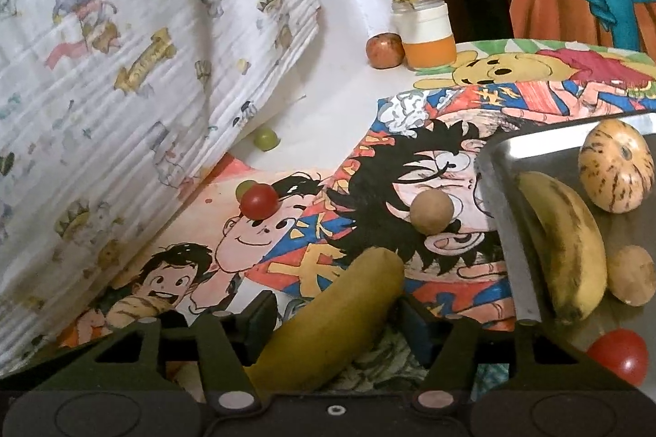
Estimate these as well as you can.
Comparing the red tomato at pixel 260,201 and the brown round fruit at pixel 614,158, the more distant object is the red tomato.
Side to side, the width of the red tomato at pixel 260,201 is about 3 centimetres.
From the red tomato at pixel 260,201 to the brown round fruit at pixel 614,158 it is 25 centimetres.
